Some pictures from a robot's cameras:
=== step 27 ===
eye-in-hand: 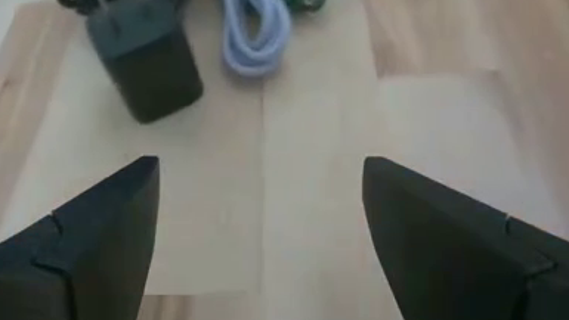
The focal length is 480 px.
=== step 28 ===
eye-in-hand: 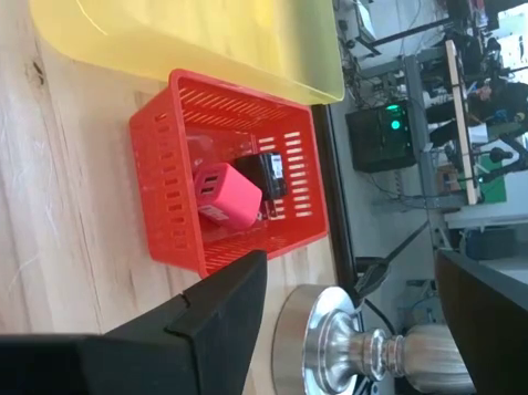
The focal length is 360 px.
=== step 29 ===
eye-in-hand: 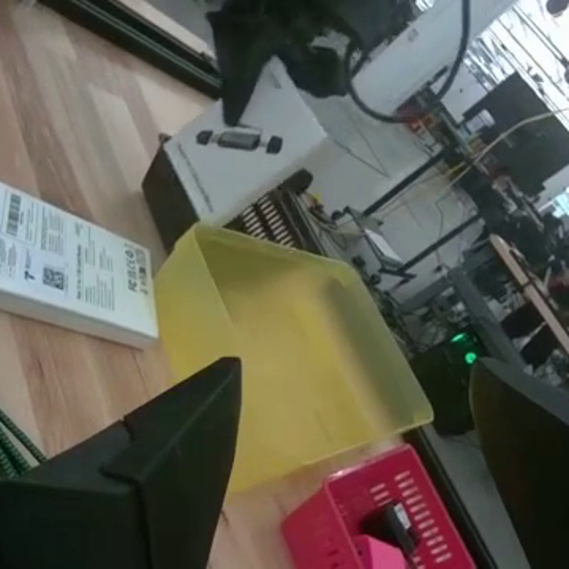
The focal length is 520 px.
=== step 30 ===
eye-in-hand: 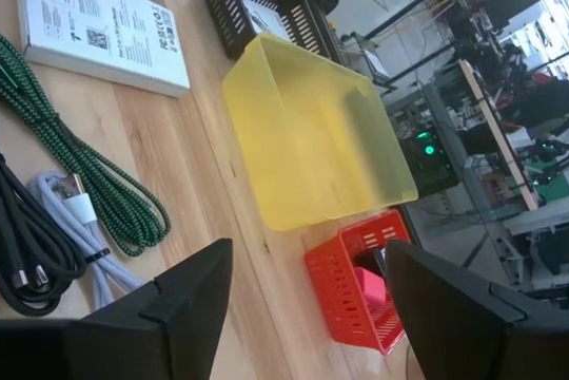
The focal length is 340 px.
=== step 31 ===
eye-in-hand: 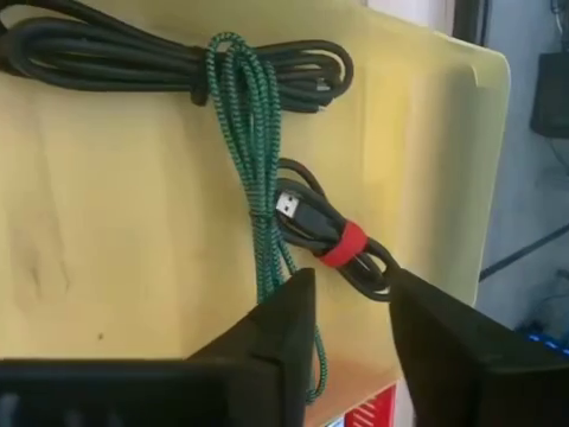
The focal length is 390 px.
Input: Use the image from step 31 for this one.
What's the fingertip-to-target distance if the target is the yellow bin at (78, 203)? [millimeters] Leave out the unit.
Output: 119
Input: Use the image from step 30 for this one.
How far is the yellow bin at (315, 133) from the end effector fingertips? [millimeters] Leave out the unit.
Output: 367
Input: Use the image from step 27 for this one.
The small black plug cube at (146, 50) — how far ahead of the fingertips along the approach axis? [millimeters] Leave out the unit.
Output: 63
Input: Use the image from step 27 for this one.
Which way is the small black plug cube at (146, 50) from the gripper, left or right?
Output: left
